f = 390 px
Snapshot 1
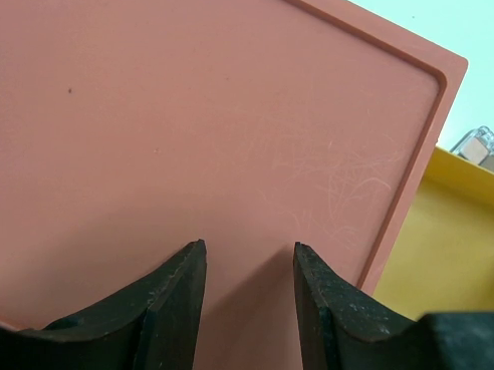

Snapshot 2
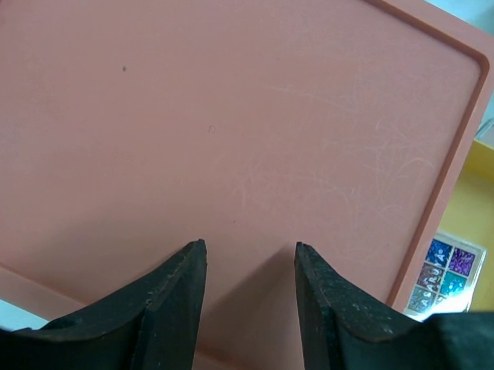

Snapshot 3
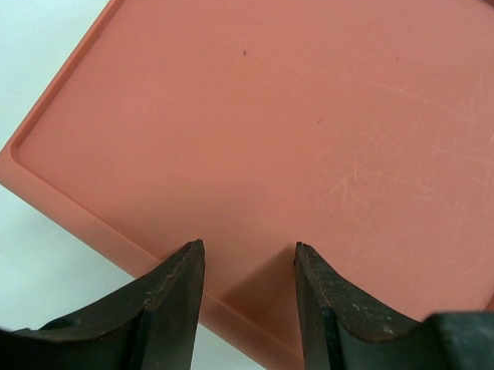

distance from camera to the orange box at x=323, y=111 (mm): 153
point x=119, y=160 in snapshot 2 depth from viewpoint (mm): 153
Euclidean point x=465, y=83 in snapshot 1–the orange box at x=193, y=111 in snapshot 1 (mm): 263
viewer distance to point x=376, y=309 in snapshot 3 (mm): 82
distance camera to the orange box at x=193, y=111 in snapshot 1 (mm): 158
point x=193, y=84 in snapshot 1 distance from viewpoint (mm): 159
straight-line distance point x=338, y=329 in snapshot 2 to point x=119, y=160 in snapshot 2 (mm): 111
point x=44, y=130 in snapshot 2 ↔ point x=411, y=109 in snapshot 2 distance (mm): 147
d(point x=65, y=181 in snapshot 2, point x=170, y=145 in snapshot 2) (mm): 41
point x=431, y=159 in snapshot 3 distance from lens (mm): 149
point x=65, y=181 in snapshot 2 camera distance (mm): 151
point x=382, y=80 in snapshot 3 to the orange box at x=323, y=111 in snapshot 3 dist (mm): 27
